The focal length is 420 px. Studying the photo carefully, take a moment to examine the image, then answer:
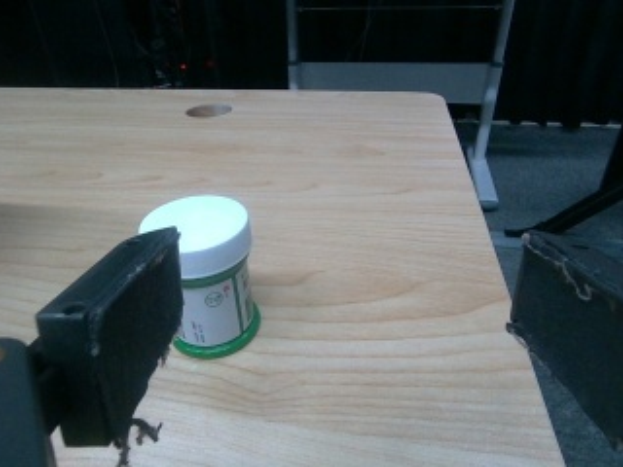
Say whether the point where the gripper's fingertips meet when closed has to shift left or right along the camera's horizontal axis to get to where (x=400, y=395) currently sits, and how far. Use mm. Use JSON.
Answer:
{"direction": "right", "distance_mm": 25}

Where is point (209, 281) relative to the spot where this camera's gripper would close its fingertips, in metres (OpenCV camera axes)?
(-0.043, 0.008, 0.035)

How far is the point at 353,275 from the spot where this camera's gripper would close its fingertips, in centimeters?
9.8

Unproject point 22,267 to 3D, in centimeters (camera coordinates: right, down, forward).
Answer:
(-15.5, 1.8, 22.2)

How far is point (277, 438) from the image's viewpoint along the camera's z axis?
0.138 meters

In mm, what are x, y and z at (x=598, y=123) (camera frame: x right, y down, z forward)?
(1399, -536, 2071)

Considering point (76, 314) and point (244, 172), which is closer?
point (76, 314)

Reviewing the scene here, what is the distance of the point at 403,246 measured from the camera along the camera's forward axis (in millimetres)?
229

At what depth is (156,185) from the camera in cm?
29.7

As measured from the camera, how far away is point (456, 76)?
5.188ft

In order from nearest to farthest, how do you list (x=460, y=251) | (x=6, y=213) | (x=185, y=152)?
(x=460, y=251)
(x=6, y=213)
(x=185, y=152)

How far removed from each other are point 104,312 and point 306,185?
233 mm

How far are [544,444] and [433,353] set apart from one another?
4.6 centimetres

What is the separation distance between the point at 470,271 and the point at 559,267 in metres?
0.133

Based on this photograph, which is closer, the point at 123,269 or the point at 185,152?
the point at 123,269

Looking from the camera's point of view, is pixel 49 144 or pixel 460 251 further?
pixel 49 144

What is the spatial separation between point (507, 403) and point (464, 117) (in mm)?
2078

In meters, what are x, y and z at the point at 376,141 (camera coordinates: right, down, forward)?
(0.054, -0.077, 0.354)

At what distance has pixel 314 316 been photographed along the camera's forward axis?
18.6 cm

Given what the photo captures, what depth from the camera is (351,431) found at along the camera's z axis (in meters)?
0.140

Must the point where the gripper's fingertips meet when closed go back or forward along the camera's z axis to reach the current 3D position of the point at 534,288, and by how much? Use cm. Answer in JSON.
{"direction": "back", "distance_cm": 2.4}

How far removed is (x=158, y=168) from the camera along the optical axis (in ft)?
1.059

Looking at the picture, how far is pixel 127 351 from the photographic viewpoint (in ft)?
0.232

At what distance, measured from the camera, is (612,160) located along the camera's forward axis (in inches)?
45.18

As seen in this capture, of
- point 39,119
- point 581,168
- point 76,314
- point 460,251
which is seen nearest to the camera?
point 76,314

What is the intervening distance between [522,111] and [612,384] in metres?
2.340

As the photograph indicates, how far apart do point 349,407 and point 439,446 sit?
3.1 centimetres
